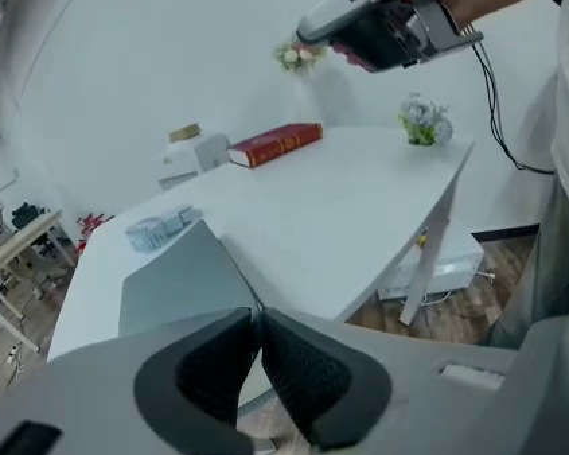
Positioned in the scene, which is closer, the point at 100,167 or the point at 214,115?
the point at 214,115

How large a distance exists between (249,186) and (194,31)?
907 mm

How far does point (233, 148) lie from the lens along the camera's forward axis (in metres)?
0.60

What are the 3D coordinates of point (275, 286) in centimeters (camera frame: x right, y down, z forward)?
(-0.9, 6.4, 21.9)

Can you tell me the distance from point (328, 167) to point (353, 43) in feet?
0.92

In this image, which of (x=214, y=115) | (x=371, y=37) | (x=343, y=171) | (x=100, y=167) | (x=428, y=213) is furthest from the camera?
(x=100, y=167)

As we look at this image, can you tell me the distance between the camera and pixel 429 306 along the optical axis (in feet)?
2.89

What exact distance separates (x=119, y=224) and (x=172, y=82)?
33.44 inches

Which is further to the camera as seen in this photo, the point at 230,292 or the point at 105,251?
the point at 105,251

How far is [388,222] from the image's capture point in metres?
0.26

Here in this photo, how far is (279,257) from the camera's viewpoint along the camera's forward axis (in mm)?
252

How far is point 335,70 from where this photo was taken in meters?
0.70

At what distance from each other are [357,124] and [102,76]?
157.5 centimetres

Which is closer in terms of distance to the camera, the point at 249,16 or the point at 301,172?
the point at 301,172

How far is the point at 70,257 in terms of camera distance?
184.3 cm

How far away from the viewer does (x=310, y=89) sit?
622 millimetres

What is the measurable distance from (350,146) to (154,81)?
1104mm

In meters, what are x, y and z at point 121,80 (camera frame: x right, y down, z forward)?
(-0.970, -0.887, 0.801)

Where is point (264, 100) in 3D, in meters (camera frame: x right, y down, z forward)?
(-0.081, -0.590, 0.833)

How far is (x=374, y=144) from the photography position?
0.49m

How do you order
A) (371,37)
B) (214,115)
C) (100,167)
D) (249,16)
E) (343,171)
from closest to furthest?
(371,37) < (343,171) < (249,16) < (214,115) < (100,167)

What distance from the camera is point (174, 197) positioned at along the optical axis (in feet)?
1.70

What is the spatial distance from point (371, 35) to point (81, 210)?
301.7 cm
